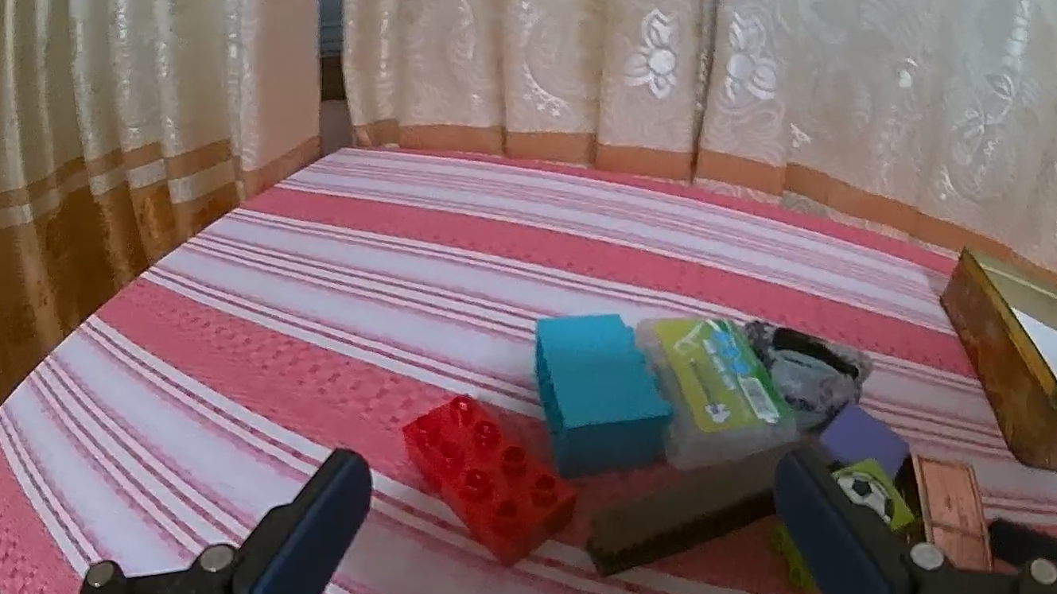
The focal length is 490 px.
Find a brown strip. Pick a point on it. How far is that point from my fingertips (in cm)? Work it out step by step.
Where the fingertips would meet: pixel (570, 440), depth ≈ 13.1 cm
Brown strip: pixel (662, 164), depth ≈ 45.2 cm
Forward = object depth − fingertip depth = 45.2 − 13.1 = 32.1 cm
Right of the fingertips ≈ 8.9 cm
Down from the fingertips ≈ -18.0 cm
Total distance = √(forward² + right² + down²) = √(32.1² + 8.9² + (-18.0)²) = 37.9 cm
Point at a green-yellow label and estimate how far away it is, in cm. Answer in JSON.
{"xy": [728, 390], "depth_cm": 19.1}
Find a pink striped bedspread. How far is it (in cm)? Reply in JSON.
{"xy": [384, 285], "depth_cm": 27.9}
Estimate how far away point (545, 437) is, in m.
0.197
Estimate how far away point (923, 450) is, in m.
0.197
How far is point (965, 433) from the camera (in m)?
0.206
